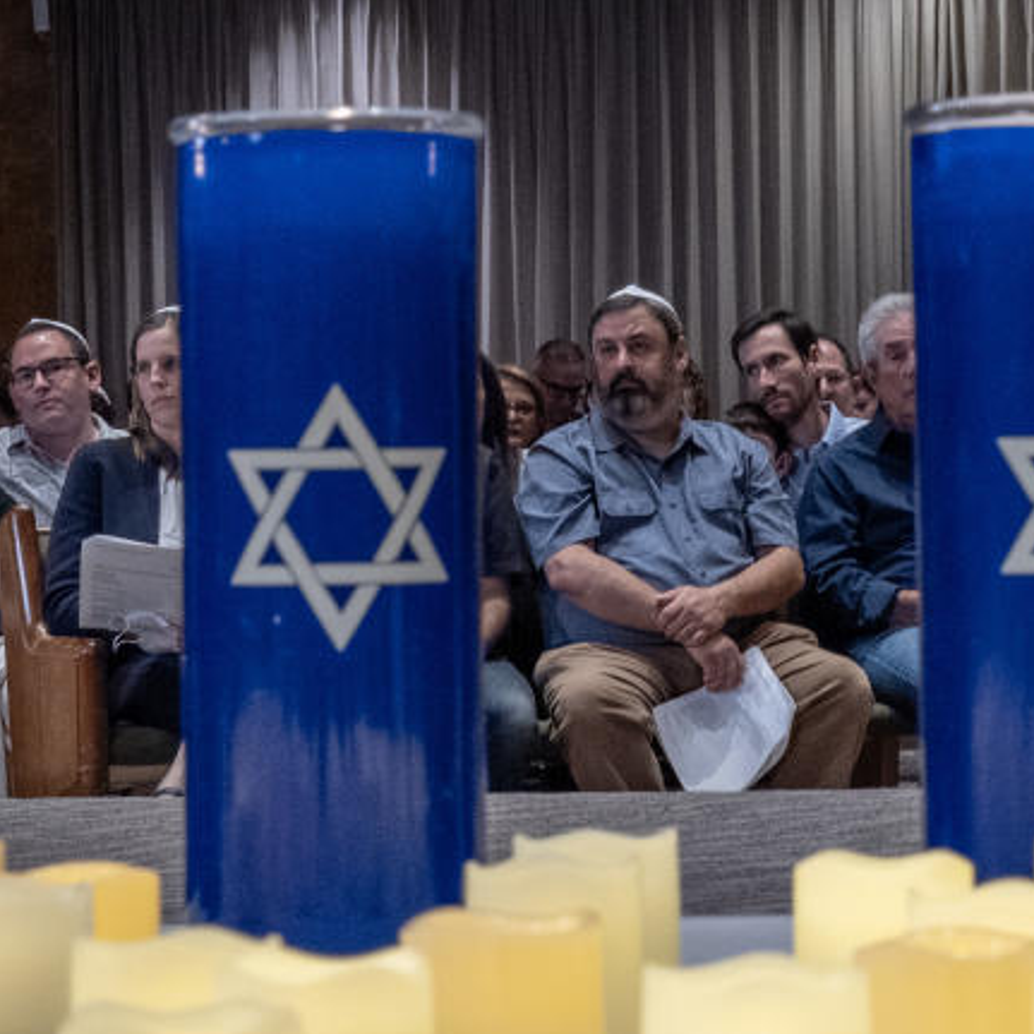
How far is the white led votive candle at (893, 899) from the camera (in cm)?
125.7
